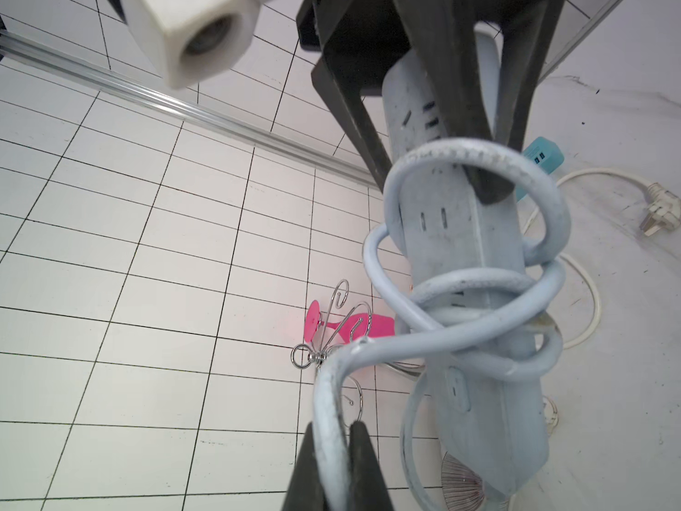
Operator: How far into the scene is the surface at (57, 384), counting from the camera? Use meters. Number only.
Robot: 0.405
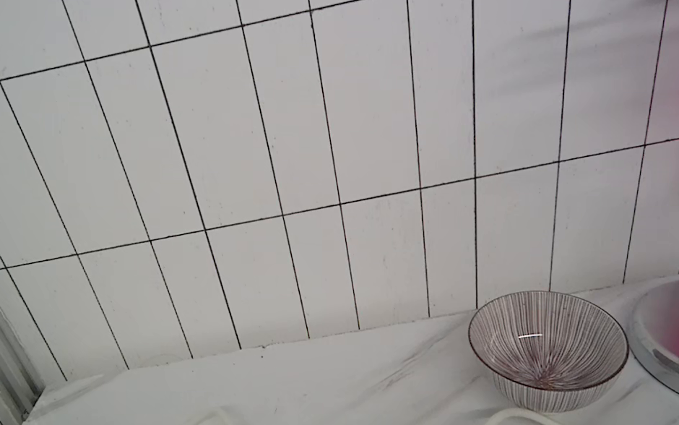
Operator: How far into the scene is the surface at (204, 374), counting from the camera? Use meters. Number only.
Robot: 0.468
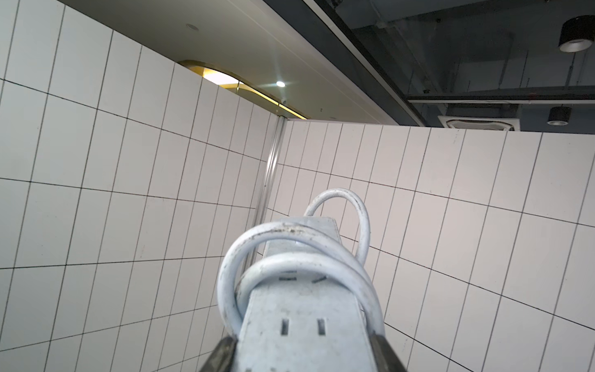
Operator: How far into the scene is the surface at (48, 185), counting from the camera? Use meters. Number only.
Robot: 0.583
